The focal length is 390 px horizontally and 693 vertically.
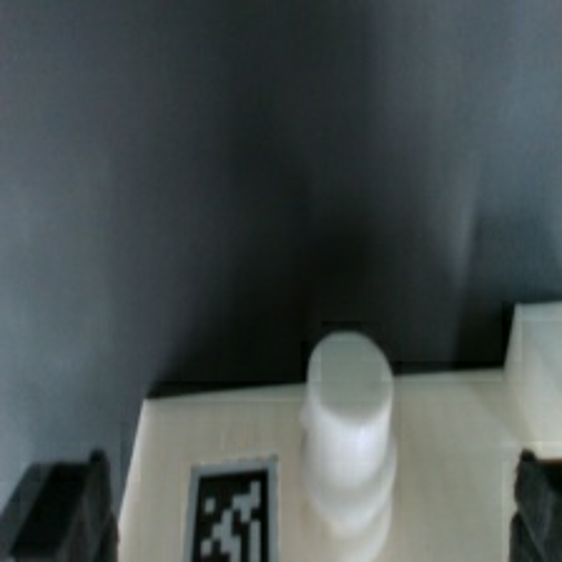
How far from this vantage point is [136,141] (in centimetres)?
10.6

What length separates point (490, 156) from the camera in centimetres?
11.4

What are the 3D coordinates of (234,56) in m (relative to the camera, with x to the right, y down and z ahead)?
(-0.013, -0.032, 0.101)

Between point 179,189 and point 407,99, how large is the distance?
64mm

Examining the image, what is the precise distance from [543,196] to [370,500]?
0.07 metres

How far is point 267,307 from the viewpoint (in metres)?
0.12

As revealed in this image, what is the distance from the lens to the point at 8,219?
11.0cm

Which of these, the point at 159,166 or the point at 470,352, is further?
the point at 470,352

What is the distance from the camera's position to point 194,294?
121 millimetres

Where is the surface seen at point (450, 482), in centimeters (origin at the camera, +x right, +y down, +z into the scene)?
(4.6, 3.2, 11.1)

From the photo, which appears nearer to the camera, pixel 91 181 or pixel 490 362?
pixel 91 181

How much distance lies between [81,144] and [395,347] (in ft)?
0.33

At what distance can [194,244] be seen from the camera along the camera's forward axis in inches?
4.56

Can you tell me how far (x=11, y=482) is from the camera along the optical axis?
0.14 m

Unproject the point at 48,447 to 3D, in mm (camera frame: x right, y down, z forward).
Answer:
(-80, 32, 134)

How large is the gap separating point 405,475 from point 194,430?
0.06 m

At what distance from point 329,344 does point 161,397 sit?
6.1 cm

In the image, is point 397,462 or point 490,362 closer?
point 397,462

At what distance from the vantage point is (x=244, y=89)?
104 millimetres

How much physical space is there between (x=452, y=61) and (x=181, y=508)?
0.325 ft

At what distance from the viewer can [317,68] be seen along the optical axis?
4.08 inches
